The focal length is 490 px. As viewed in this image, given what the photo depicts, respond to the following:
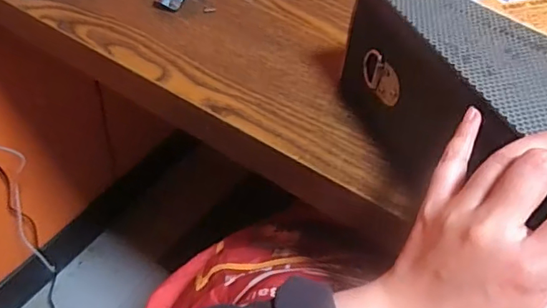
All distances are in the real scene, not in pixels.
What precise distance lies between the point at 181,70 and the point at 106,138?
61.7 cm

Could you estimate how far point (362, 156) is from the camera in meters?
0.376

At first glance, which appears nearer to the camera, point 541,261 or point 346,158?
point 541,261

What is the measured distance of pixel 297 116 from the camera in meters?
0.397

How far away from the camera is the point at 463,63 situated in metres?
0.304

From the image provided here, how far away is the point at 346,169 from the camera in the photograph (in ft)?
1.204

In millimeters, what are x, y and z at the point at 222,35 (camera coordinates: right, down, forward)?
(-49, -112, 457)

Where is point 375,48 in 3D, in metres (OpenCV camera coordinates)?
(0.073, -0.077, 0.357)

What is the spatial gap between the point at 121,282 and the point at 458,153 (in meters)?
1.012

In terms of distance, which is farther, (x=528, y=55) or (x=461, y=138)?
(x=528, y=55)

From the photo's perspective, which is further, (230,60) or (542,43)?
(230,60)

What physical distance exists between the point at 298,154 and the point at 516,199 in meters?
0.171

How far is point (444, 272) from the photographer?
0.241 m

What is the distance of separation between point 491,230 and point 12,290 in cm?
99.5

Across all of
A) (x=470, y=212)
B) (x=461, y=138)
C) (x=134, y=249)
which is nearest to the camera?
(x=470, y=212)

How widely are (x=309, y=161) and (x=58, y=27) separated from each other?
26.3 cm

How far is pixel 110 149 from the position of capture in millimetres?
1009

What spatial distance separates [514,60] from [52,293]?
100.3cm

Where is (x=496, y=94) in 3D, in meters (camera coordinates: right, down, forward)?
(0.126, -0.034, 0.287)

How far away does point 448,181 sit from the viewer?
0.266 meters

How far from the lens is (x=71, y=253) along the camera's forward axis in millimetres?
1052

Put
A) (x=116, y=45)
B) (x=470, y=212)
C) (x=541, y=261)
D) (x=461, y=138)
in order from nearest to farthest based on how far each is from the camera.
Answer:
(x=541, y=261) → (x=470, y=212) → (x=461, y=138) → (x=116, y=45)

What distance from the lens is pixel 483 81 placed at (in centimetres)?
29.4
